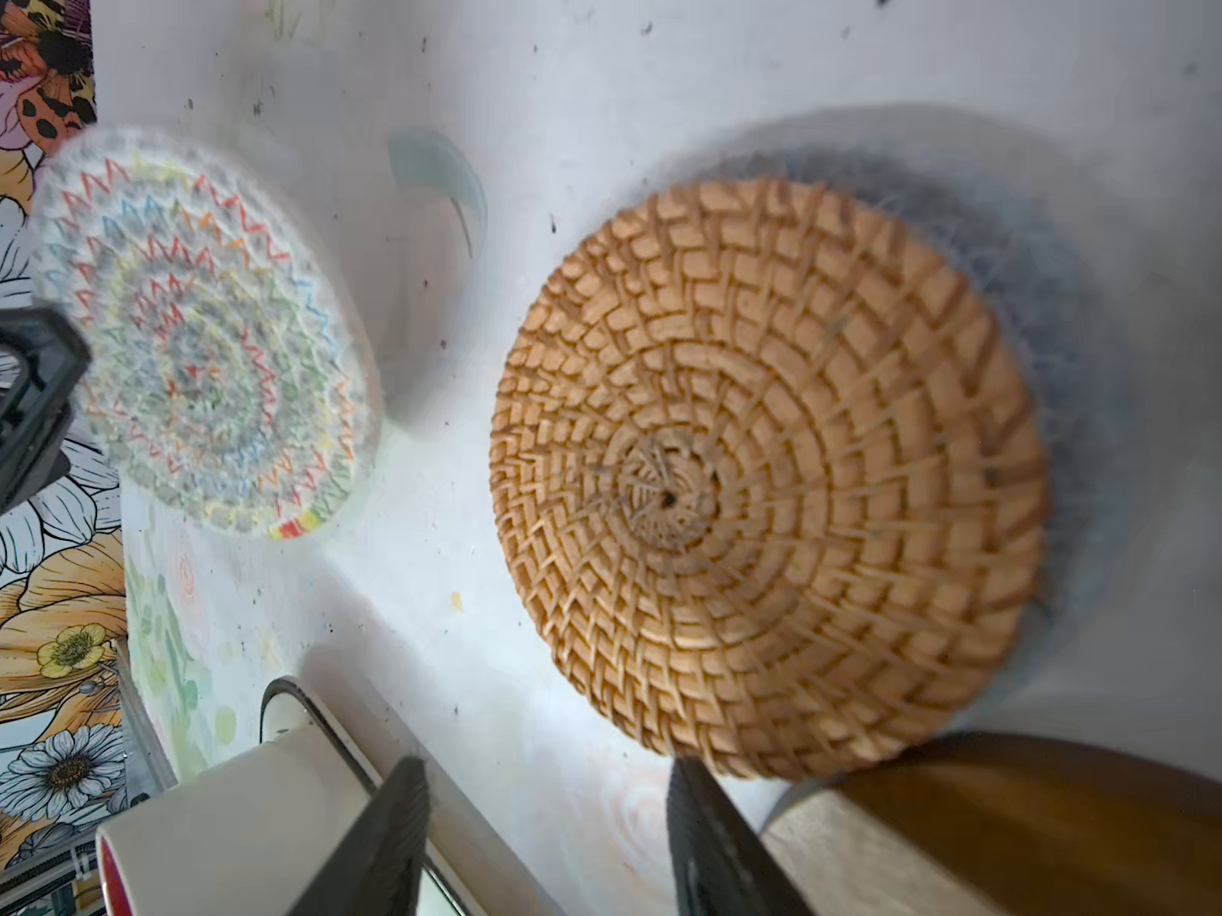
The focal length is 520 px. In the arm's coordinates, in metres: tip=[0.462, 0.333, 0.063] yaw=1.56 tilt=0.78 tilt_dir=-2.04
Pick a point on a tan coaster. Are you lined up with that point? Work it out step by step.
Tan coaster: pixel (765, 481)
Where the gripper would land if it went straight down: (625, 716)
Error right in the image ≈ 0.027 m
Error up in the image ≈ 0.051 m
Image right, in the arm's axes = (cos(yaw), sin(yaw)) = (cos(1.56), sin(1.56)) = (0.011, 1.000)
Image up, in the arm's axes = (-sin(yaw), cos(yaw)) = (-1.000, 0.011)
Move = error right × image right + error up × image up = 0.027 × (0.011, 1.000) + 0.051 × (-1.000, 0.011) = (-0.051, 0.028) m
Goal = tip + move = (0.462, 0.333) + (-0.051, 0.028) = (0.411, 0.361) m
Distance to move = √((-0.051)² + 0.028²) = 0.058 m
Lined up (within 0.02 m)? 0.058 ≥ 0.02, so no
